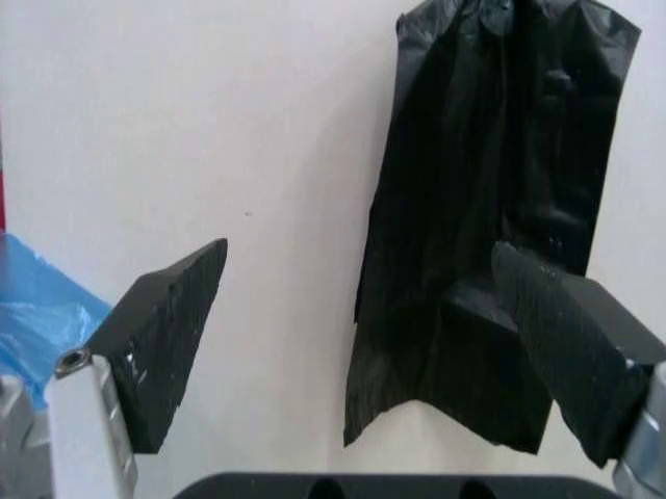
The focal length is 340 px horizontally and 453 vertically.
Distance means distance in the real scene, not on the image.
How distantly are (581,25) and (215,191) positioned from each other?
437mm

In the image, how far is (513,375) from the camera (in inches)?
16.93

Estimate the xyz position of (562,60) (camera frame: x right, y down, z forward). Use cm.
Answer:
(26.0, -16.1, 37.2)

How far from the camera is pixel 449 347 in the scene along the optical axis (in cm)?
47.8

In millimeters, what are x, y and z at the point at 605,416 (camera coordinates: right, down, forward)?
(64, 29, 78)

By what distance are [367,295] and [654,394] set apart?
0.309 meters

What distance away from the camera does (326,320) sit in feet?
1.546

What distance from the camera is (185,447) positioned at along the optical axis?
0.471m

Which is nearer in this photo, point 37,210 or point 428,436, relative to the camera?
point 37,210

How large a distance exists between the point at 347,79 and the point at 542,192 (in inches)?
10.19

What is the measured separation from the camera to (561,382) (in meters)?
0.091

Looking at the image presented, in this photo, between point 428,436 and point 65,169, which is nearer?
point 65,169

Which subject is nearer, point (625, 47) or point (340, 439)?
point (625, 47)

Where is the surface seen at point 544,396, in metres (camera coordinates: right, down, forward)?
(0.265, 0.134, 0.411)

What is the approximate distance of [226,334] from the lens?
1.485 feet

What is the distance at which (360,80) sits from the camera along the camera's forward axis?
423mm

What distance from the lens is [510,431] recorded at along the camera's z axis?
1.451ft

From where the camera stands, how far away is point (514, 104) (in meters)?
0.413

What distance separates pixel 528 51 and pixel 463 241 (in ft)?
0.609

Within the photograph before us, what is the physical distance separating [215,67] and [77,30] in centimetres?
14.7

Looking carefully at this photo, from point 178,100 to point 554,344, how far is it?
0.415 metres
